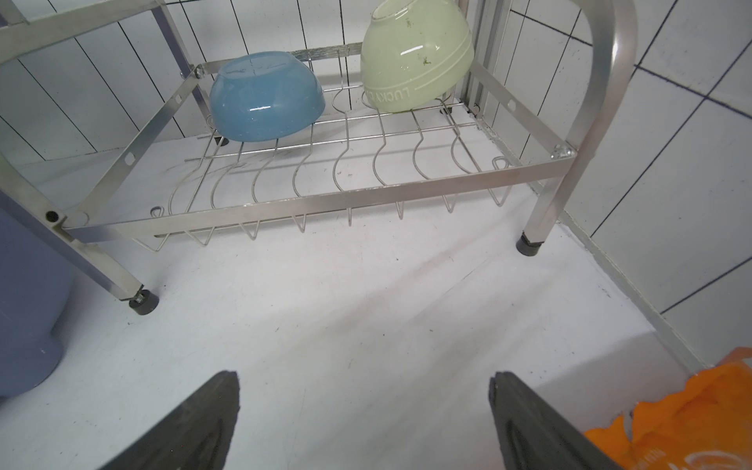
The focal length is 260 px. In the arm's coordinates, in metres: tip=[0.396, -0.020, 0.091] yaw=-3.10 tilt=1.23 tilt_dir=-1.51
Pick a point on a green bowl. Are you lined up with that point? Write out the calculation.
Green bowl: at (415, 57)
Spot straight below the gripper: (376, 428)
Gap right in the picture ~ 0.042 m
Gap up in the picture ~ 0.225 m
Picture right, in the arm's axes = (cos(yaw), sin(yaw)) = (cos(-3.10), sin(-3.10)) = (-0.999, -0.042)
Picture up, in the arm's axes = (-sin(yaw), cos(yaw)) = (0.042, -0.999)
Move = gap right * picture right + gap up * picture up = 0.042 * (-0.999, -0.042) + 0.225 * (0.042, -0.999) = (-0.033, -0.227) m
Goal = tip + move = (0.396, -0.020) + (-0.033, -0.227) = (0.363, -0.247) m
Length of the move = sqrt((-0.033)**2 + (-0.227)**2) = 0.229 m
Lined up (within 0.02 m)? 0.229 >= 0.02, so no
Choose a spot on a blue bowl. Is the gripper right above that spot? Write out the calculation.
Blue bowl: at (266, 97)
Spot straight below the gripper: (376, 428)
Gap right in the picture ~ -0.088 m
Gap up in the picture ~ 0.213 m
Picture right, in the arm's axes = (cos(yaw), sin(yaw)) = (cos(-3.10), sin(-3.10)) = (-0.999, -0.042)
Picture up, in the arm's axes = (-sin(yaw), cos(yaw)) = (0.042, -0.999)
Move = gap right * picture right + gap up * picture up = -0.088 * (-0.999, -0.042) + 0.213 * (0.042, -0.999) = (0.097, -0.209) m
Goal = tip + move = (0.396, -0.020) + (0.097, -0.209) = (0.493, -0.229) m
Length of the move = sqrt(0.097**2 + (-0.209)**2) = 0.230 m
Lined up (within 0.02 m)? 0.230 >= 0.02, so no
